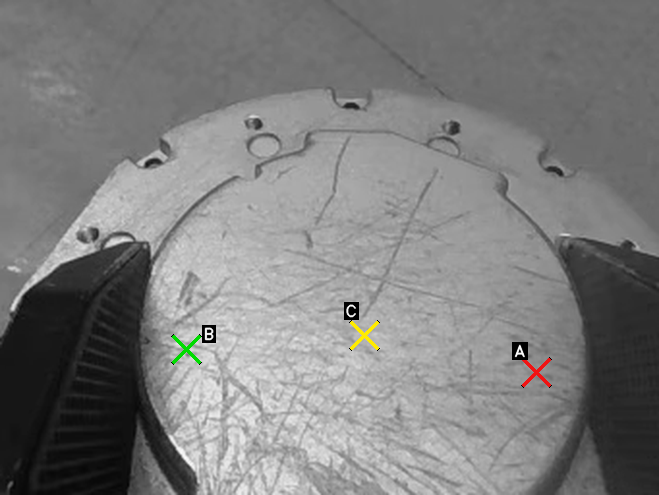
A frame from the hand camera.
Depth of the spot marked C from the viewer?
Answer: Depth: 96mm.
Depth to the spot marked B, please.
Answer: The camera is 94mm from the spot marked B.
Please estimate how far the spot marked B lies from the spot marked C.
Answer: Looks like 22mm.
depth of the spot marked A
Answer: Close to 95mm.
